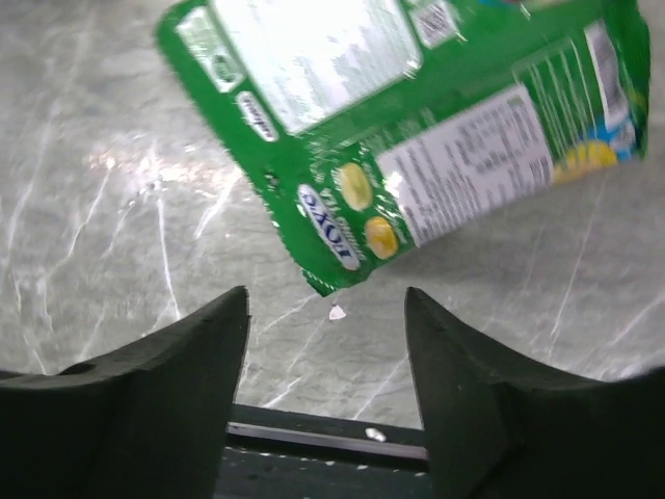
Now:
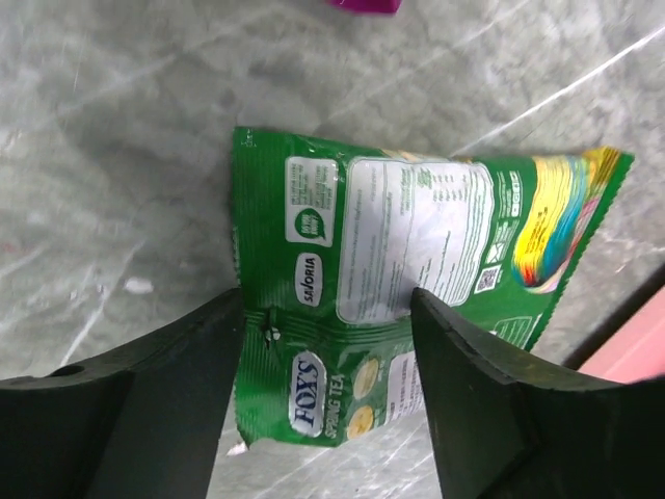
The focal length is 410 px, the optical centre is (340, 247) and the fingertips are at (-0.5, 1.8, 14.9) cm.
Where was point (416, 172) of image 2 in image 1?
out of view
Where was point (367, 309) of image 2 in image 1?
[304, 115]
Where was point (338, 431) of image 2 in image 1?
[364, 251]
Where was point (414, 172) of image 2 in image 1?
out of view
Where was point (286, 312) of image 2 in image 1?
[265, 155]
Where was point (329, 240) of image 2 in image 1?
[240, 72]
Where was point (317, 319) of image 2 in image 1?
[283, 147]
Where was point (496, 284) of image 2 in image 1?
[456, 21]
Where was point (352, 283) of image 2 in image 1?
[275, 97]
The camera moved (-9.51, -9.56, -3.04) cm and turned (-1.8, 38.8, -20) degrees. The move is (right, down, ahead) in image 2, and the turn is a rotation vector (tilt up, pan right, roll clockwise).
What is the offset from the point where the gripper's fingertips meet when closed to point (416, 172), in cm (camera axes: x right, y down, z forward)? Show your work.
In image 1: out of view, so can't triangulate
Estimated depth ≈ 13.2 cm
Right of the camera = (x − centre x) × depth / focal length = (416 − 340) × 13.2 / 410 = 2.4 cm
Down from the camera = (y − centre y) × depth / focal length = (172 − 247) × 13.2 / 410 = -2.4 cm
From the fingertips = (right, down, depth) − fingertips = (2.4, -2.4, 13.2) − (-0.5, 1.8, 14.9) = (2.9, -4.2, -1.7) cm
Between the fingers? no
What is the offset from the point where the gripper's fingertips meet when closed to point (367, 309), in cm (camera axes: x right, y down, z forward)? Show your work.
In image 1: (304, 115)
Lens distortion: small
Without the rotation = (304, 115) rotated by (1.8, -38.8, 20) degrees = (32, -9)
Shift in x = 32 − 367 = -335 px
Pixels from centre = 32 − 340 = -308 px
Depth = (focal length × move right − pixels from centre × move ahead) / shift = (410 × (-9.51) − (-308) × (-3.04)) / (-335) = (-3899.1 − 936.32) / (-335) = -4835.42 / (-335) = 14.4 cm
Right of the camera = (x − centre x) × depth / focal length = (367 − 340) × 14.4 / 410 = 0.9 cm
Down from the camera = (y − centre y) × depth / focal length = (309 − 247) × 14.4 / 410 = 2.2 cm
From the fingertips = (right, down, depth) − fingertips = (0.9, 2.2, 14.4) − (-0.5, 1.8, 14.9) = (1.4, 0.4, -0.5) cm
Between the fingers? yes
